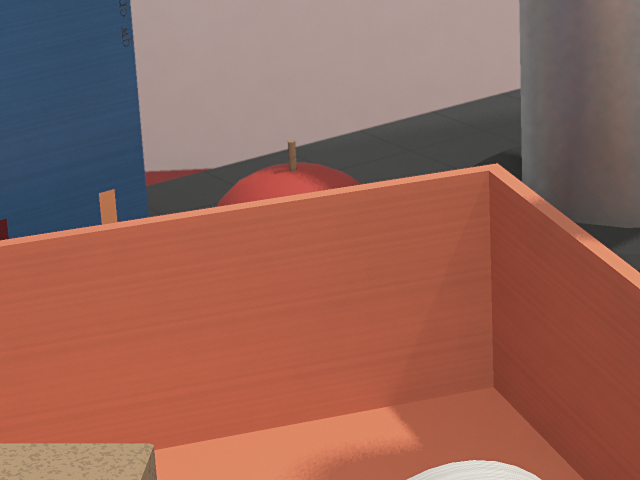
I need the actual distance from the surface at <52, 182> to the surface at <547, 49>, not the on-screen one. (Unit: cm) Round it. about 17 cm
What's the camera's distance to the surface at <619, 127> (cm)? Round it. about 67 cm
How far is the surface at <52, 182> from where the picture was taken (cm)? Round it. about 61 cm
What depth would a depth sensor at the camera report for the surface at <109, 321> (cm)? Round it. about 60 cm
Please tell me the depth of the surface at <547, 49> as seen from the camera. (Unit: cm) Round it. about 68 cm
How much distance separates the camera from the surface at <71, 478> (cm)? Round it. about 40 cm
